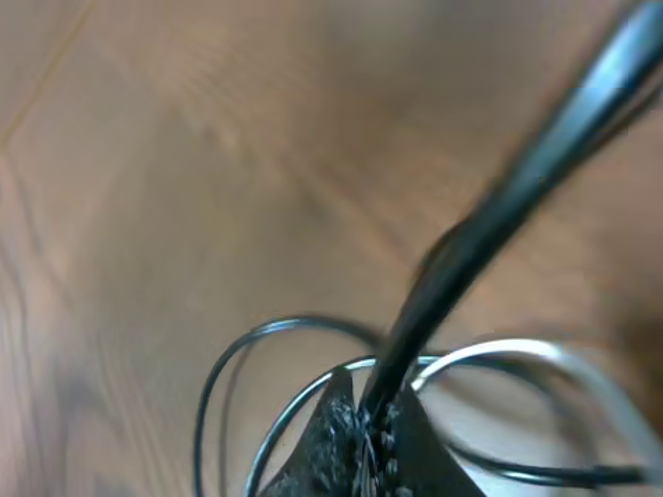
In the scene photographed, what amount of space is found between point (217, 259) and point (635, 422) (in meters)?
0.229

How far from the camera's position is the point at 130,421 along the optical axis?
0.283 meters

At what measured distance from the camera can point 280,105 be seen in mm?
305

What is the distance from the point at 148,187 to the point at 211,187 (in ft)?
0.268

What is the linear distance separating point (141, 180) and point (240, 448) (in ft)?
0.807

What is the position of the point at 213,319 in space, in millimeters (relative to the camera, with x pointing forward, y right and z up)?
(270, -69, -42)

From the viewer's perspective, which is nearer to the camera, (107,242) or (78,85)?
(107,242)

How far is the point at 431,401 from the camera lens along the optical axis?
17.8 centimetres

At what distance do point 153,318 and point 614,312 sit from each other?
10.43 inches

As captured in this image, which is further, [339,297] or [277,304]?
[277,304]

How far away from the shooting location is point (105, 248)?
0.376 m

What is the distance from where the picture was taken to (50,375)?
35.7 cm

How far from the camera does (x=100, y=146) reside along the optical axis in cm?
45.4

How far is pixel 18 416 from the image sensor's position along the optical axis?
36.4cm

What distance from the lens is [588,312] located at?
0.155m

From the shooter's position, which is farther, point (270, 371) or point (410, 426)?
point (270, 371)

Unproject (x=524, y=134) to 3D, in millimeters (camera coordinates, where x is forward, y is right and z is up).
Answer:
(193, 85, 50)
